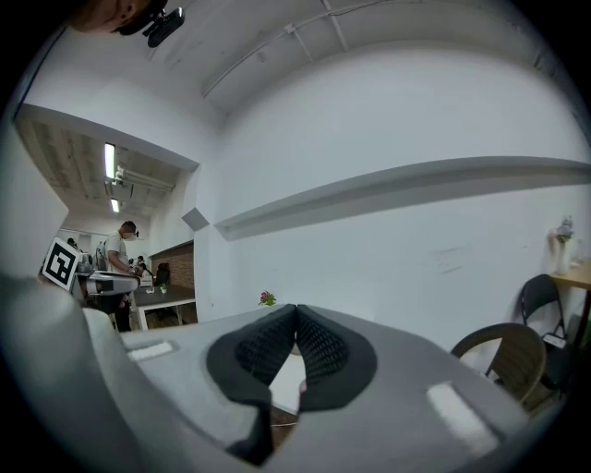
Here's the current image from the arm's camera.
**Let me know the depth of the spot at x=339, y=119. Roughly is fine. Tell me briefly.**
Looks like 709 mm.

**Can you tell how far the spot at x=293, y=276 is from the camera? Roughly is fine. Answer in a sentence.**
It's 935 mm away.

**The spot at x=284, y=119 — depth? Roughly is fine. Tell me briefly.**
Roughly 937 mm.

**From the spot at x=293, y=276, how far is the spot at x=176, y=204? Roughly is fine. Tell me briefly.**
About 2777 mm, straight-line.

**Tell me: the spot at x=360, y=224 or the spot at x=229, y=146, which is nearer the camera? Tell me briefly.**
The spot at x=360, y=224, it seems.

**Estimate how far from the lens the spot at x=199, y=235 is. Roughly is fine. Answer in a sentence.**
It's roughly 1321 mm from the lens.

